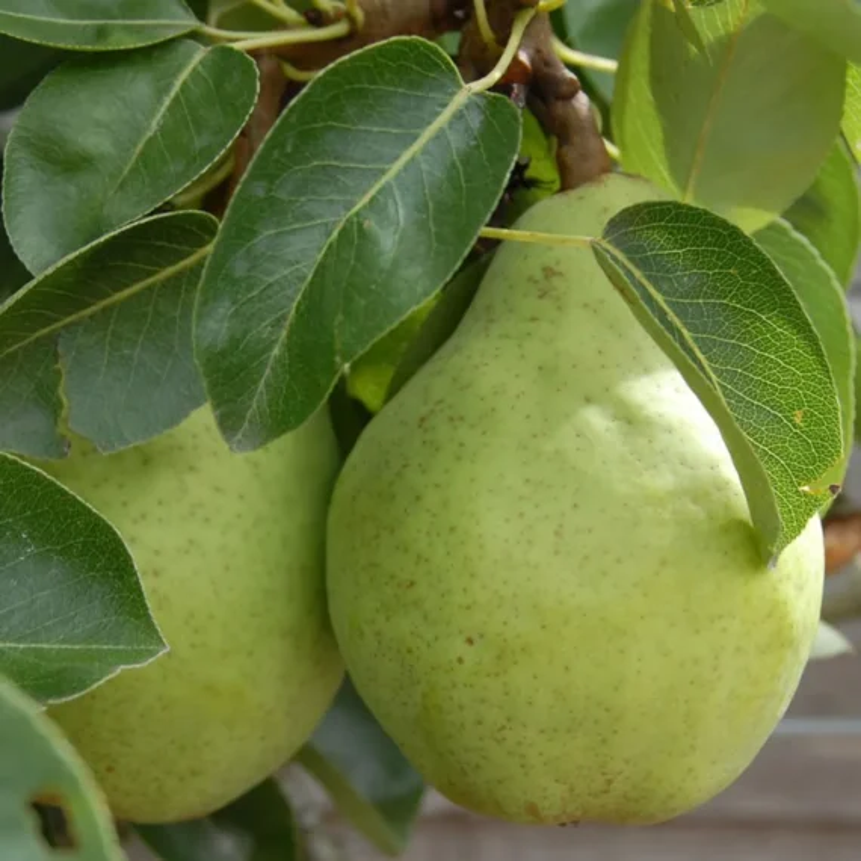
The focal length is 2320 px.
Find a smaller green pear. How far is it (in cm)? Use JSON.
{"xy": [212, 615], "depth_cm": 37.8}
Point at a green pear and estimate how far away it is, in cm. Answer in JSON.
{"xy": [564, 556], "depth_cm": 34.8}
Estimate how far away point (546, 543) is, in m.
0.349
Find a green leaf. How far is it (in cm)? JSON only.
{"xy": [346, 228], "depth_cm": 34.3}
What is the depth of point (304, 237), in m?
0.342
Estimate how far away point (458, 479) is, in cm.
36.0
